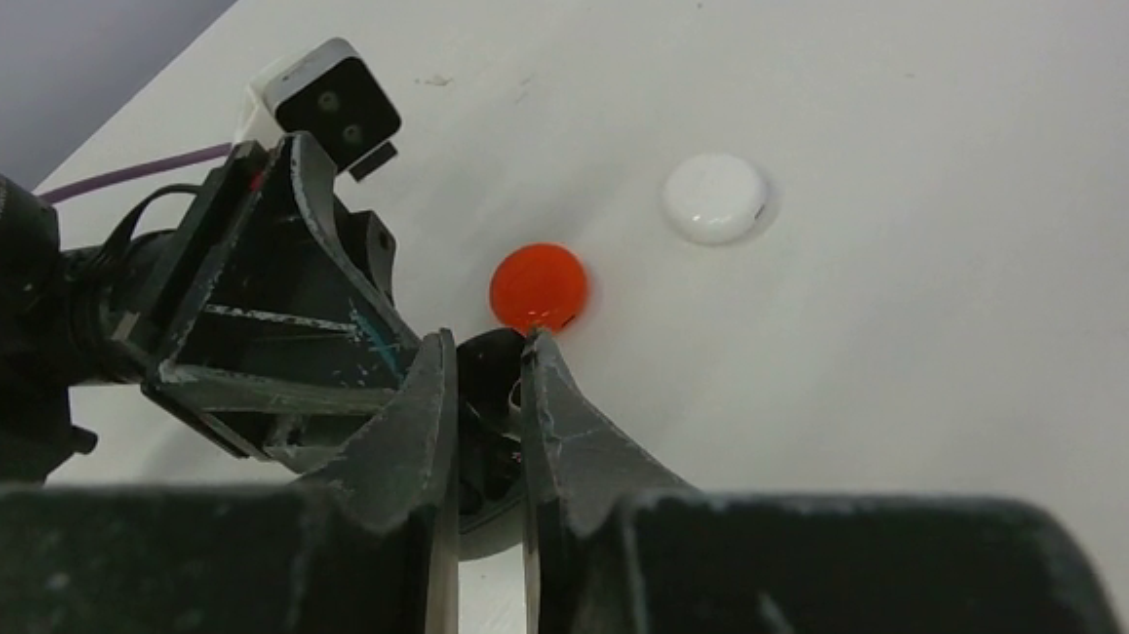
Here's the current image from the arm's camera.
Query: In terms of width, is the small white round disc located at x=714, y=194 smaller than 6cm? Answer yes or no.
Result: yes
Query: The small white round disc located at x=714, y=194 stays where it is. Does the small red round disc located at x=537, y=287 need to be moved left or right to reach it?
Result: right
